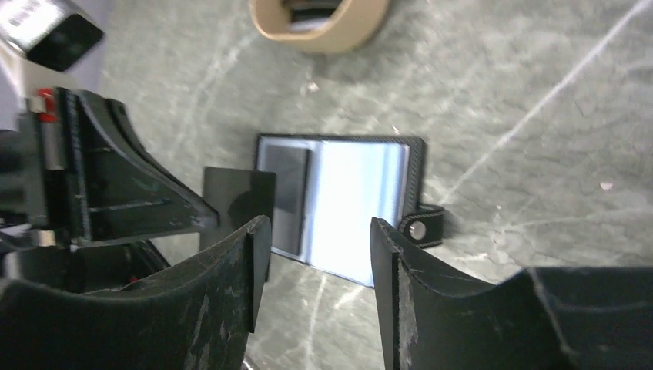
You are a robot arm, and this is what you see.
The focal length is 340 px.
Within 5 centimetres, is the end effector aimed at the beige tray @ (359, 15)? (Y/N)
Y

The beige tray: still ahead of the fingertips after they advance 9 centimetres in the direction they face? (Y/N)
Y

